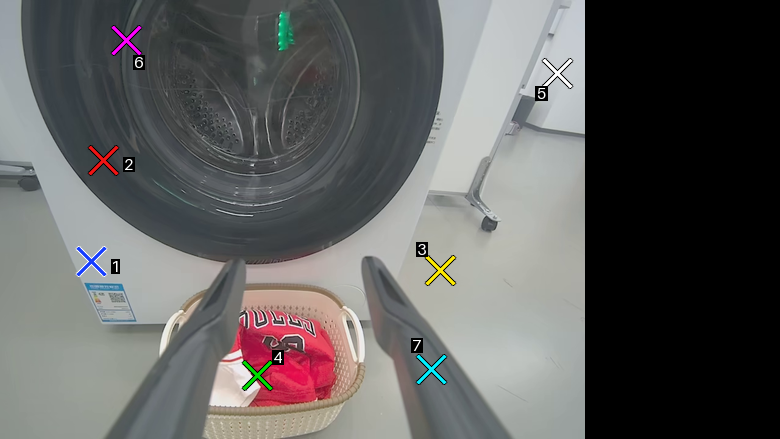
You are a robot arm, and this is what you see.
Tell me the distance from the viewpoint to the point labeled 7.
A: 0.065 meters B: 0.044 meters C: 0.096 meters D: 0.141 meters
A: 0.065 meters
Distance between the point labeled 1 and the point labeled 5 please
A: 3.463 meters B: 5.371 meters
A: 3.463 meters
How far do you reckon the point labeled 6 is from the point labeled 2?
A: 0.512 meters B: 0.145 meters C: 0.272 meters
B: 0.145 meters
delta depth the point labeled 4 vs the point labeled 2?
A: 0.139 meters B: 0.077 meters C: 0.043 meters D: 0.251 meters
B: 0.077 meters
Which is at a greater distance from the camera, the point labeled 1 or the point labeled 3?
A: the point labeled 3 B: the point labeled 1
A: the point labeled 3
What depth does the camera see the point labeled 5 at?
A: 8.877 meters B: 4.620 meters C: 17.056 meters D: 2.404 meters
D: 2.404 meters
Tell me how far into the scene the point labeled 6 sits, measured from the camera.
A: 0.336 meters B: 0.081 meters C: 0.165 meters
A: 0.336 meters
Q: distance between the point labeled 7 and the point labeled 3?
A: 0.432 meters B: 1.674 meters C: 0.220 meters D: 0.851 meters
D: 0.851 meters
